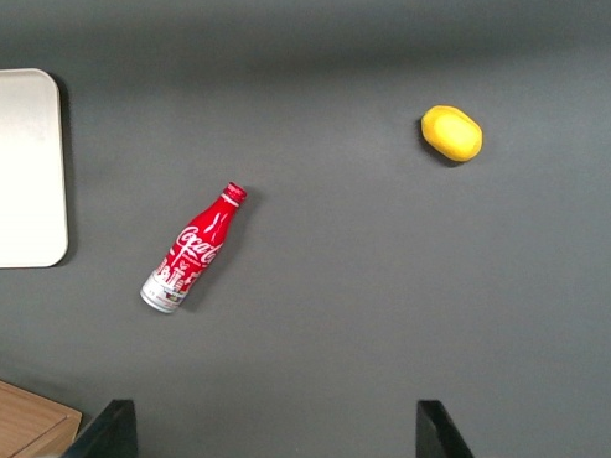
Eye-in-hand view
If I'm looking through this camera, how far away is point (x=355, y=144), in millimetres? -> 638 millimetres.
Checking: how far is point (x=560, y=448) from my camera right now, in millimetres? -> 638 millimetres.
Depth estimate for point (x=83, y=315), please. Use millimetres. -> 659 millimetres.
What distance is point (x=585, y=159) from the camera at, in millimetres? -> 627 millimetres.
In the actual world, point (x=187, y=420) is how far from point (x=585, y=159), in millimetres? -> 643 millimetres.
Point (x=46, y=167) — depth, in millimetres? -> 656 millimetres.
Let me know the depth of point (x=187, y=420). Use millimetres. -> 657 millimetres.
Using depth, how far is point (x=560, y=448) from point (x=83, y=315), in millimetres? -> 683 millimetres.
